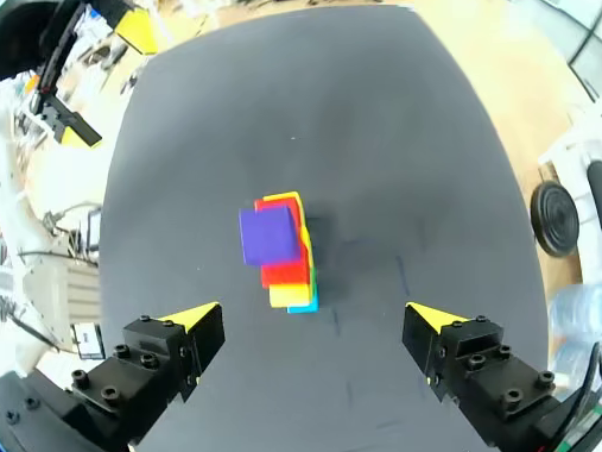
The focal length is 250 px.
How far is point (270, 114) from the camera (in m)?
0.339
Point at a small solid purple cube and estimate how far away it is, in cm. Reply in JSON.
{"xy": [268, 230], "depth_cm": 16.0}
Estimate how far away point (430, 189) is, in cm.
29.3
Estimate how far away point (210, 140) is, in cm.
33.5
